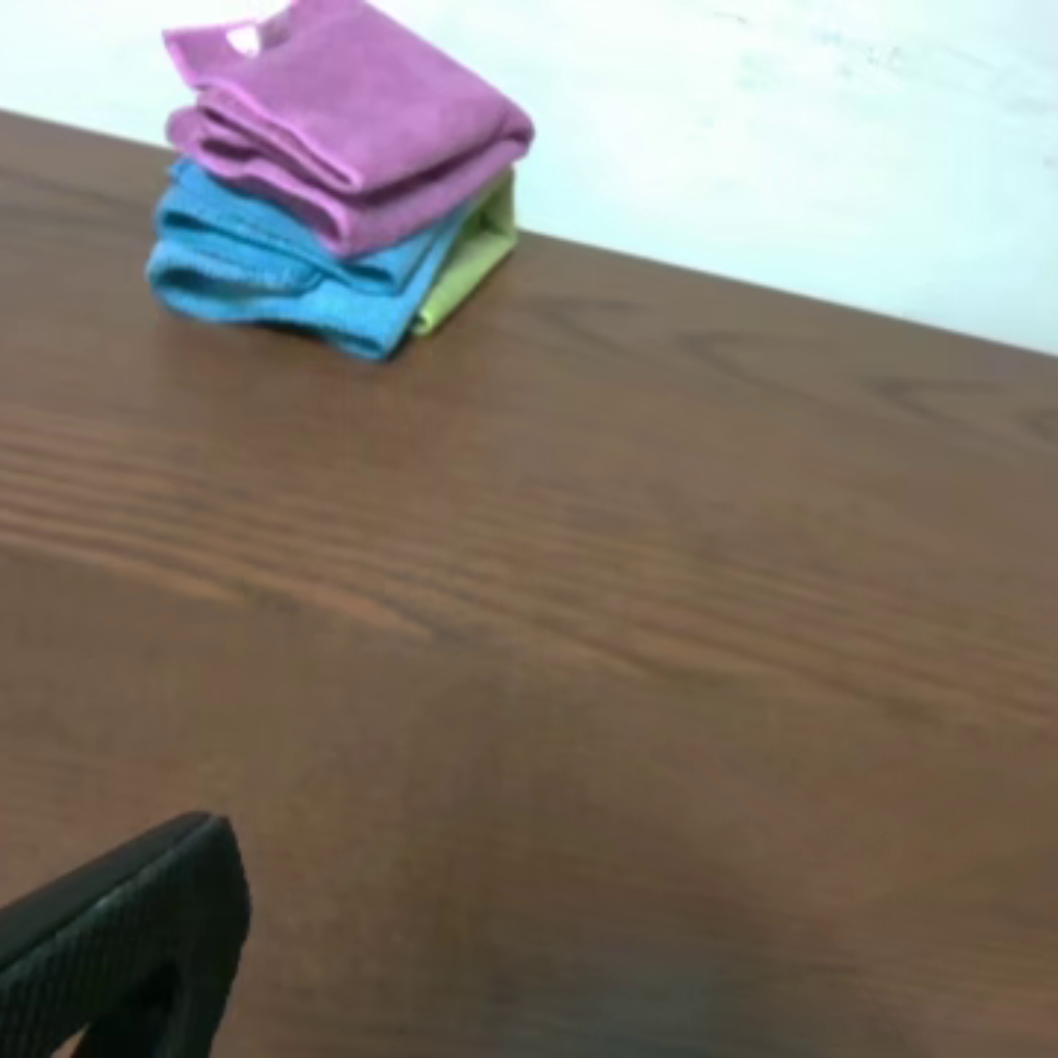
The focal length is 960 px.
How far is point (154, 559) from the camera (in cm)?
31.7
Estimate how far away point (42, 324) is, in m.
0.404
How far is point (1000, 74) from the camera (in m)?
0.561
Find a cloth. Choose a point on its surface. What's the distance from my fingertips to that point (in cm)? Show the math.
Where the fingertips would meet: at (665, 869), depth ≈ 9.5 cm
Cloth: at (239, 268), depth ≈ 41.8 cm
Forward = object depth - fingertip depth = 41.8 - 9.5 = 32.3 cm
Right of the fingertips ≈ -19.1 cm
Down from the fingertips ≈ -14.9 cm
Distance = √(forward² + right² + down²) = √(32.3² + (-19.1)² + (-14.9)²) = 40.4 cm
